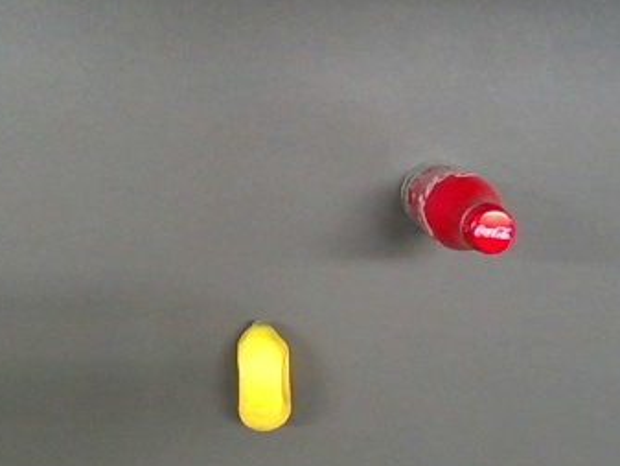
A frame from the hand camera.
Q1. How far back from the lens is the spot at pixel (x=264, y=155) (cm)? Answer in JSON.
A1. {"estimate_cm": 59.0}

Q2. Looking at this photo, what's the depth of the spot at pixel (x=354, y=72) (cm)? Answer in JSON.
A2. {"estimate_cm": 58.2}

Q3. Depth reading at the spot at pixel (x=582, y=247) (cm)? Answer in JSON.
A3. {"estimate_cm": 61.3}

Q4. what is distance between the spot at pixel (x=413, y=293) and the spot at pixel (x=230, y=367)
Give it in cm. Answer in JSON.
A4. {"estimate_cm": 16.7}

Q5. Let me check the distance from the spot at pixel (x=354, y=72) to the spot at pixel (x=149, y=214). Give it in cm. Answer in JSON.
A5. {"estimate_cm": 20.0}

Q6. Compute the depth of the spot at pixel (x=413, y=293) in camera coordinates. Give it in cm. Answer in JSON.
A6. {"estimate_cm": 61.5}

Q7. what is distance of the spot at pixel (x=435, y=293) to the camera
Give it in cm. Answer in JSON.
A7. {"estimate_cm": 61.5}

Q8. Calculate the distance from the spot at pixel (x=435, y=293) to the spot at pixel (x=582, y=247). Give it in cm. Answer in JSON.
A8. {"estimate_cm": 13.0}

